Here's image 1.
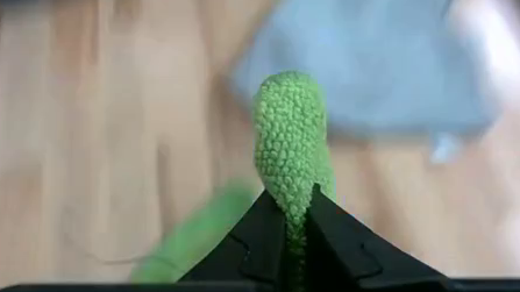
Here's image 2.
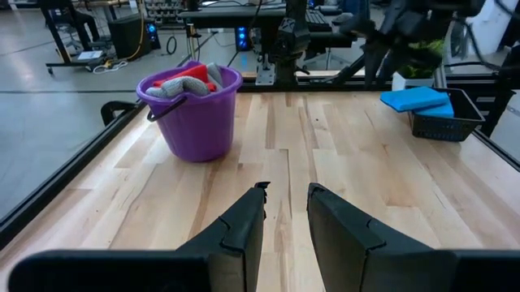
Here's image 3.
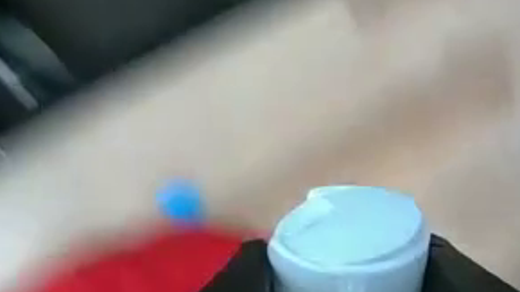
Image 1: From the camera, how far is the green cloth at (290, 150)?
Around 3.8 inches.
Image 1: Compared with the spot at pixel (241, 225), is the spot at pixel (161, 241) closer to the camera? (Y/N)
N.
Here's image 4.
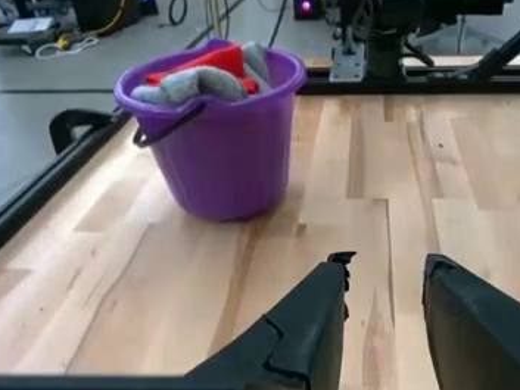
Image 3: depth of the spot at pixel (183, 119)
Roughly 10.0 inches from the viewpoint.
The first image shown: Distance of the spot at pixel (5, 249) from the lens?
Roughly 11.0 inches from the viewpoint.
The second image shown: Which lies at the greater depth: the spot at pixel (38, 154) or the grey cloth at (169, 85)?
The more distant is the spot at pixel (38, 154).
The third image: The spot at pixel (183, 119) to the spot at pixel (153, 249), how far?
About 2.3 inches apart.
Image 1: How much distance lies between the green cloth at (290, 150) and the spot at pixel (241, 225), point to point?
approx 1.1 inches
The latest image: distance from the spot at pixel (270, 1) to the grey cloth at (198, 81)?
Just about 167.6 inches.
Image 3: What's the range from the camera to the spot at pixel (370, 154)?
It's about 9.8 inches away.
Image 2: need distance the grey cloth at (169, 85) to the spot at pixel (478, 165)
It comes to 19.4 inches.
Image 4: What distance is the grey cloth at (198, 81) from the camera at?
14.2 inches from the camera.
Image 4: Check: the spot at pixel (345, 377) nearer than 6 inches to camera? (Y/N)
N.
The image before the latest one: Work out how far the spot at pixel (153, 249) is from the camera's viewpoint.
The camera is 9.2 inches from the spot at pixel (153, 249).
